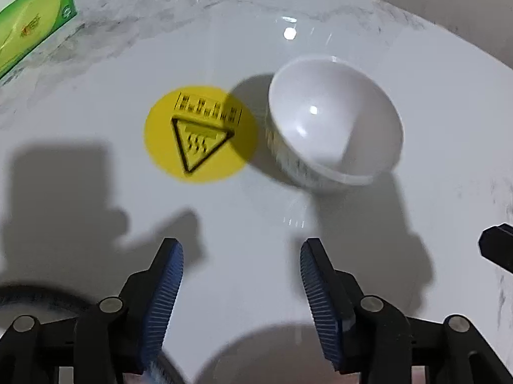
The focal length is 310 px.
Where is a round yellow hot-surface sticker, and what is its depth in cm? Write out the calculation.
Location: (201, 135)
Endpoints: (144, 134), (257, 134)
Apparent size = 257 - 144 = 113 px
Physical size ~ 9.9 cm
Depth = focal length * physical size / apparent size = 310 * 9.9 / 113 = 27.2 cm
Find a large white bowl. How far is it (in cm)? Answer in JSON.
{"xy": [335, 131], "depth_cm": 28.8}
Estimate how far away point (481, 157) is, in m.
0.323
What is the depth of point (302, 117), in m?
0.285
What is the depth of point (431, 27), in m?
0.442
